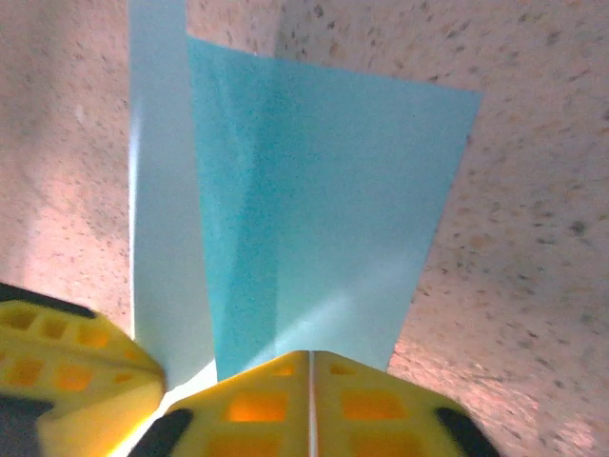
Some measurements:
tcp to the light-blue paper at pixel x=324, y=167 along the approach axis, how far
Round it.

7 centimeters in the pointing direction.

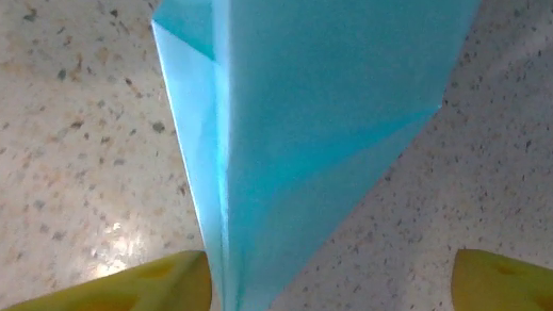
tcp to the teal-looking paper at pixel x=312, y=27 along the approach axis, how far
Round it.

7 centimeters in the pointing direction.

